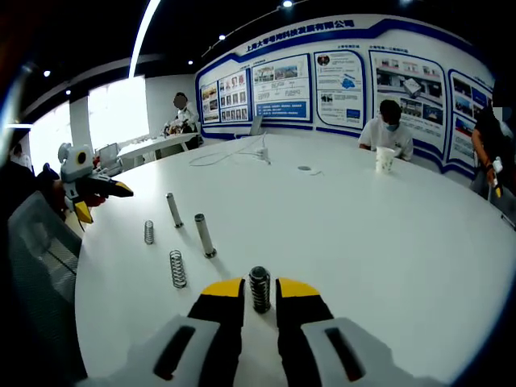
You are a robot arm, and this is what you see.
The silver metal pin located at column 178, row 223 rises 0.06 m from the table.
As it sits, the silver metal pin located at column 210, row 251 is 0.06 m tall.
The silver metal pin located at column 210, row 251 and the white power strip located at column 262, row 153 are 0.43 m apart.
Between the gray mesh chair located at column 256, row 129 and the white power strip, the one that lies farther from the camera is the gray mesh chair.
